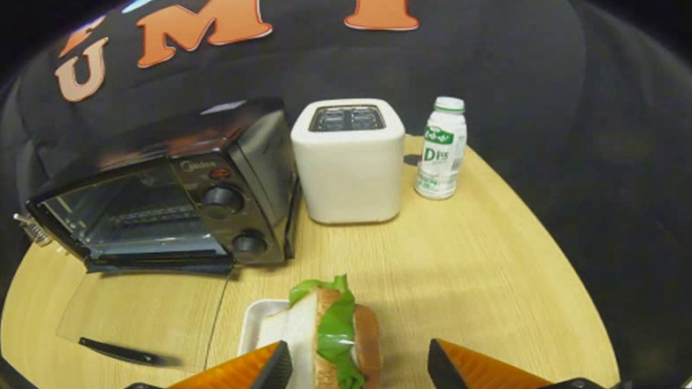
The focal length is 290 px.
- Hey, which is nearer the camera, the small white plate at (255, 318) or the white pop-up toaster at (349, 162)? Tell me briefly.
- I'd say the small white plate.
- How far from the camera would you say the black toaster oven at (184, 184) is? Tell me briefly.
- About 0.228 metres from the camera.
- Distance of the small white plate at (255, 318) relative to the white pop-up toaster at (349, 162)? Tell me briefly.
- Somewhere around 0.203 metres.
